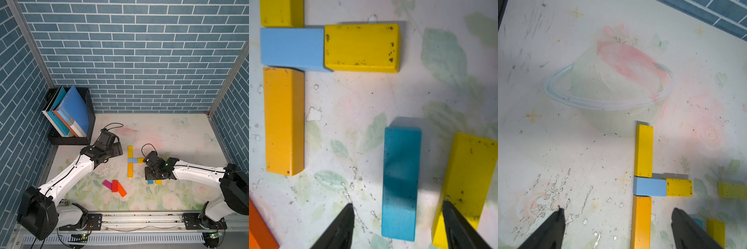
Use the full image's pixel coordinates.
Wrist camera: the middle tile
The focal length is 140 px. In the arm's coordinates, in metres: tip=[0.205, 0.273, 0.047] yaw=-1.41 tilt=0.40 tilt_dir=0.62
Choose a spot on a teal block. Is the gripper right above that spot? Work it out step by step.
Teal block: at (400, 181)
Where the gripper would land: (399, 191)
Gap right in the image ≈ 0.000 m
Gap up in the image ≈ 0.008 m
Image right, in the arm's axes = (cos(yaw), sin(yaw)) = (cos(-1.41), sin(-1.41)) = (0.160, -0.987)
Image up, in the arm's axes = (-sin(yaw), cos(yaw)) = (0.987, 0.160)
Move = gap right · image right + gap up · image up = 0.000 · (0.160, -0.987) + 0.008 · (0.987, 0.160) = (0.008, 0.001) m
Goal = tip + move = (0.205, 0.273) + (0.008, 0.001) = (0.213, 0.274) m
Distance to move = √(0.008² + 0.001²) = 0.008 m
Lined up (within 0.02 m)? 0.008 < 0.02, so yes
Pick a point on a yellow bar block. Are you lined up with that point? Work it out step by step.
Yellow bar block: at (361, 48)
Where the gripper would land: (399, 191)
Gap right in the image ≈ -0.031 m
Gap up in the image ≈ 0.104 m
Image right, in the arm's axes = (cos(yaw), sin(yaw)) = (cos(-1.41), sin(-1.41)) = (0.160, -0.987)
Image up, in the arm's axes = (-sin(yaw), cos(yaw)) = (0.987, 0.160)
Move = gap right · image right + gap up · image up = -0.031 · (0.160, -0.987) + 0.104 · (0.987, 0.160) = (0.098, 0.047) m
Goal = tip + move = (0.205, 0.273) + (0.098, 0.047) = (0.303, 0.320) m
Distance to move = √(0.098² + 0.047²) = 0.109 m
Lined up (within 0.02 m)? 0.109 ≥ 0.02, so no
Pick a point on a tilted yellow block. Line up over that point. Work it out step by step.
Tilted yellow block: at (468, 181)
Where the gripper would land: (399, 191)
Gap right in the image ≈ 0.051 m
Gap up in the image ≈ 0.011 m
Image right, in the arm's axes = (cos(yaw), sin(yaw)) = (cos(-1.41), sin(-1.41)) = (0.160, -0.987)
Image up, in the arm's axes = (-sin(yaw), cos(yaw)) = (0.987, 0.160)
Move = gap right · image right + gap up · image up = 0.051 · (0.160, -0.987) + 0.011 · (0.987, 0.160) = (0.019, -0.049) m
Goal = tip + move = (0.205, 0.273) + (0.019, -0.049) = (0.224, 0.224) m
Distance to move = √(0.019² + (-0.049)²) = 0.053 m
Lined up already (within 0.02 m)? 0.053 ≥ 0.02, so no
